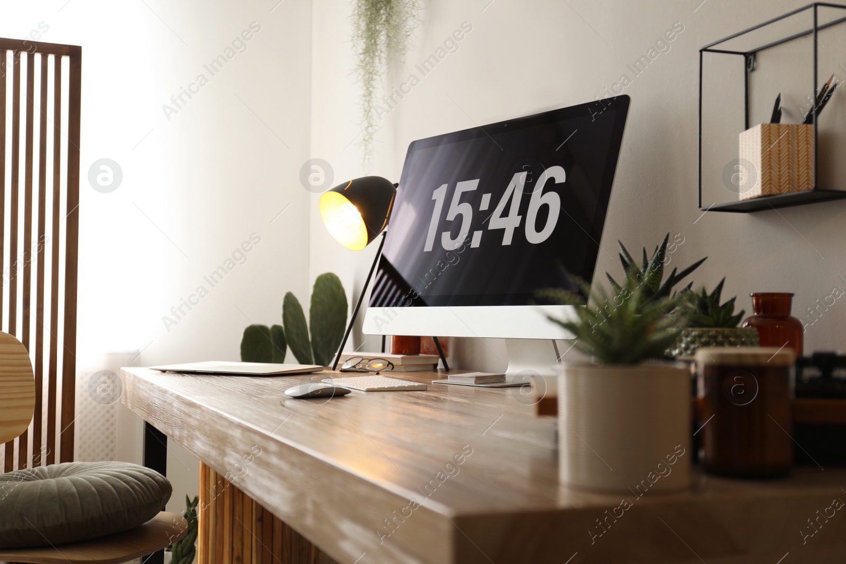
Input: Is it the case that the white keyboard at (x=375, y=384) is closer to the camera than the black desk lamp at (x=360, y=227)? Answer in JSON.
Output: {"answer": true}
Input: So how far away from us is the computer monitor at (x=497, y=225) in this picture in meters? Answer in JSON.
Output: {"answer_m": 1.83}
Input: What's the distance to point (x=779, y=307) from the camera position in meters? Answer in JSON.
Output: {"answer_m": 1.35}
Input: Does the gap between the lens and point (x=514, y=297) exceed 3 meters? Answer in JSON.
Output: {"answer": false}
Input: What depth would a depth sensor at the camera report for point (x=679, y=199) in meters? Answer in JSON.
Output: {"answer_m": 1.71}
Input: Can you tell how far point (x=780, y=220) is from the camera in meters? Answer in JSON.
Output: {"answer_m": 1.52}
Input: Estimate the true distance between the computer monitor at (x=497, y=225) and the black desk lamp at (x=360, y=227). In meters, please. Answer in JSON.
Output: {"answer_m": 0.62}
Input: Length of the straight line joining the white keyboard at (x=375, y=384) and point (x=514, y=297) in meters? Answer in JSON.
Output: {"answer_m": 0.28}
